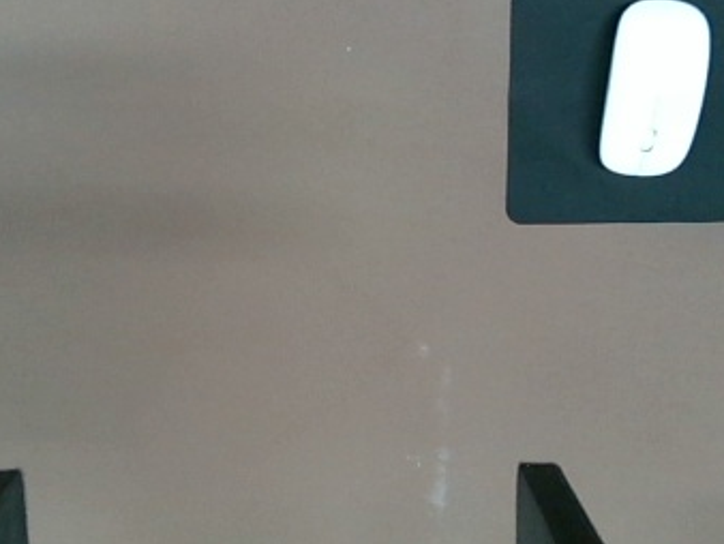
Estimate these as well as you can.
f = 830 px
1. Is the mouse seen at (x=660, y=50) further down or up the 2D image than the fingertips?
The mouse seen at (x=660, y=50) is further up in the 2D image.
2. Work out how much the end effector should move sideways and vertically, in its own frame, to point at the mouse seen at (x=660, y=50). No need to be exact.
Go 0.21 metres to the right and 0.10 metres up.
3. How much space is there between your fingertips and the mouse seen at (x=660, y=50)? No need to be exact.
About 0.43 metres from the mouse seen at (x=660, y=50).
